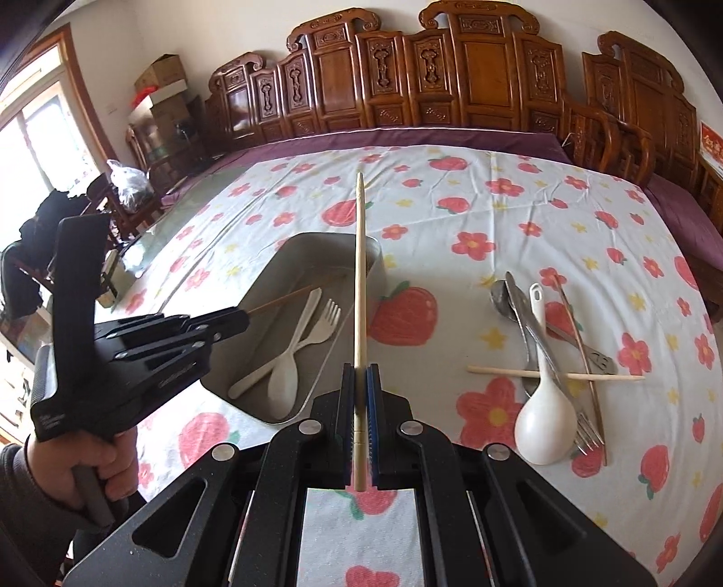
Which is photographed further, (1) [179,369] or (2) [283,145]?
(2) [283,145]

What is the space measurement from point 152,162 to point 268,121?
86.1cm

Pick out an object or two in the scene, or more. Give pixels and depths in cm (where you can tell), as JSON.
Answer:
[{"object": "flowered tablecloth", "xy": [475, 211], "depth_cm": 36.8}, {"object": "white ladle spoon", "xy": [545, 415], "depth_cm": 16.2}, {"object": "light chopstick", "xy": [360, 270]}]

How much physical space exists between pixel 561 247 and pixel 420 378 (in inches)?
10.34

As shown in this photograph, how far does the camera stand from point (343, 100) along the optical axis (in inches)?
42.88

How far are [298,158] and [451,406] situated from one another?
0.720m

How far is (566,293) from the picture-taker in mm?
250

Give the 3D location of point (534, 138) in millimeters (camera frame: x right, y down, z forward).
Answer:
(679, -644, 778)

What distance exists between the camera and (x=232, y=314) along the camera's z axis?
200mm

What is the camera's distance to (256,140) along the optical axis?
1.410 meters

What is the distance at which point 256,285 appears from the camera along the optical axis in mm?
283

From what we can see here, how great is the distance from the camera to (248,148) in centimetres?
146.0

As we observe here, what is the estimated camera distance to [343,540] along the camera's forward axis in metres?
0.156

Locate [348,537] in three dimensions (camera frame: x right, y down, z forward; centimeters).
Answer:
(-0.9, 17.8, 15.8)

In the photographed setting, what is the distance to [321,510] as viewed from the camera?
0.577ft

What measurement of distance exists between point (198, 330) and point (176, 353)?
0.105ft

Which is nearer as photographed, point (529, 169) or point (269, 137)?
point (529, 169)

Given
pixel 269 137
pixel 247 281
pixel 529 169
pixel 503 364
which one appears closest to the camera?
pixel 503 364
